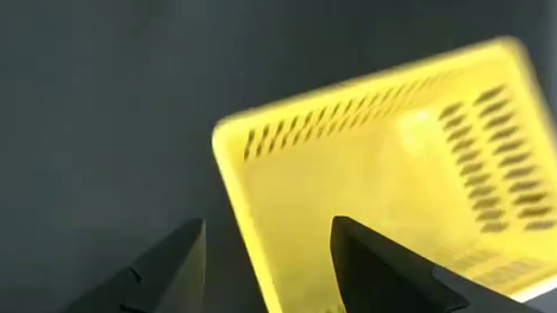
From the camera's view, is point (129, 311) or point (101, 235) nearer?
point (129, 311)

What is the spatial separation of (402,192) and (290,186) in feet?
0.22

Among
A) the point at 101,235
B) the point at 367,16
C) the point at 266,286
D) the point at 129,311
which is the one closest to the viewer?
the point at 129,311

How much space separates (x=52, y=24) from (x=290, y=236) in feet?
0.56

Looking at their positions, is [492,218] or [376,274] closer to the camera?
[376,274]

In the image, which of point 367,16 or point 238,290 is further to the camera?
point 367,16

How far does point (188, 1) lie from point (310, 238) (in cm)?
14.9

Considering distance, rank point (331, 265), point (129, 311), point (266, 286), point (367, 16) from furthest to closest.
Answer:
point (367, 16), point (331, 265), point (266, 286), point (129, 311)

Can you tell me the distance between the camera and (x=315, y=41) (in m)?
0.23

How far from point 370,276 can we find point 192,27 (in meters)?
0.18

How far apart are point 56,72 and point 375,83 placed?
161 millimetres

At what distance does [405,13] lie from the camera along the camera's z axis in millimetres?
250

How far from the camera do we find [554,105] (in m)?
0.26

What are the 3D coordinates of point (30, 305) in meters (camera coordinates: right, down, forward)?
(-0.123, 0.074, 0.177)

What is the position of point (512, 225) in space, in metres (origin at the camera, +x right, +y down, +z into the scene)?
(0.121, 0.036, 0.212)

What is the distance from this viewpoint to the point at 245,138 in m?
0.17

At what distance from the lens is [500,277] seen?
193 mm

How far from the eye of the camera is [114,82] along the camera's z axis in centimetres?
20.3

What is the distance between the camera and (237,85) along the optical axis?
0.22 meters

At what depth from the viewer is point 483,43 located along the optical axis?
0.851 ft

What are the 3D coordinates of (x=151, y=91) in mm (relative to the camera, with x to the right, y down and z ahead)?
(-69, -35, 207)

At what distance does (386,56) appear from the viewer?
24.2 cm

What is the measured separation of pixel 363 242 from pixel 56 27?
19.7 centimetres
